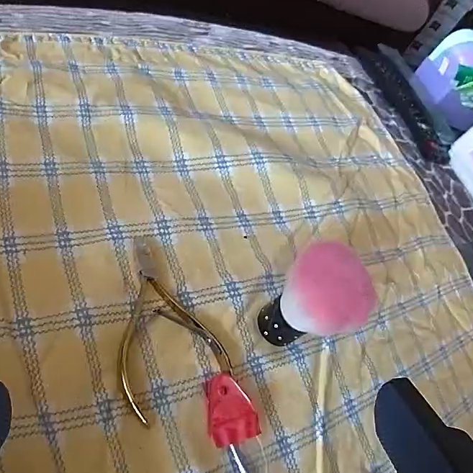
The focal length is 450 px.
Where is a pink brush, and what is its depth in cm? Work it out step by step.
Position in the image: (329, 294)
Endpoints: (304, 249), (322, 335)
Apparent span = sqrt((322 - 304)^2 + (335 - 249)^2) = 88 px
Physical span ≈ 4.2 cm
Depth = focal length * physical span / apparent span = 450 * 4.2 / 88 = 21.5 cm
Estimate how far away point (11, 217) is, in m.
0.222
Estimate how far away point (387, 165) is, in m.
0.395
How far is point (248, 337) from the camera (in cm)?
24.3
